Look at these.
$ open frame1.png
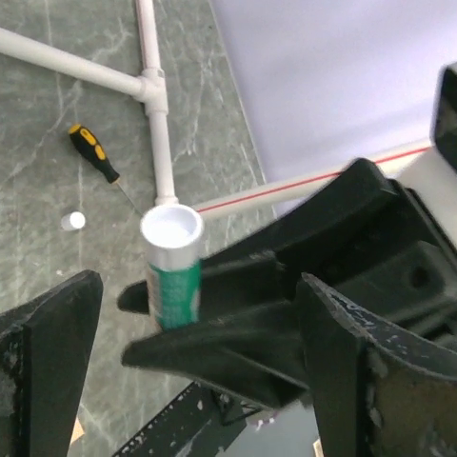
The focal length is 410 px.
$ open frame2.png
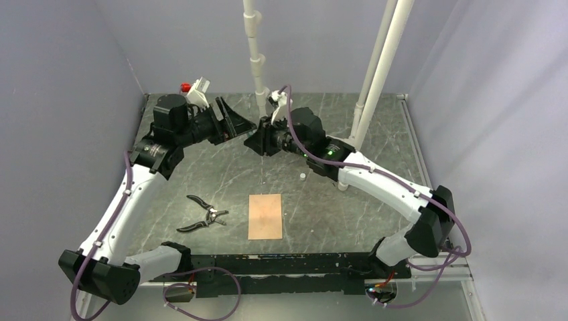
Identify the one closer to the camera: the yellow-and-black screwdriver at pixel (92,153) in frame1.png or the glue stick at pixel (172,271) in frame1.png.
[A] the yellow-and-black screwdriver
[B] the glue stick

[B] the glue stick

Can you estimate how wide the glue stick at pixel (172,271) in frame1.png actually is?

1.7 cm

